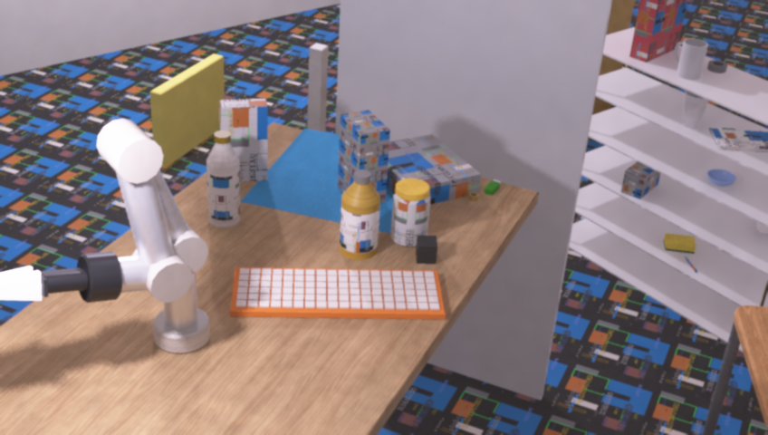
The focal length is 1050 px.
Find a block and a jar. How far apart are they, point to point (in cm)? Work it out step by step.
Block: pixel (427, 249), depth: about 190.2 cm
Jar: pixel (410, 211), depth: about 191.5 cm
Difference across the image: about 7.5 cm
Depth difference = 191.5 - 190.2 = 1.3 cm
Straight-line distance = sqrt(difference across the image^2 + depth difference^2) = sqrt(7.5^2 + 1.3^2) = 7.6 cm
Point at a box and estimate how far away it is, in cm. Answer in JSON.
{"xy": [363, 149], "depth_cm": 201.0}
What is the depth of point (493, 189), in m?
2.14
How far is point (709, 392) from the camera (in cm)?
293.4
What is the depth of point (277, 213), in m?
2.04
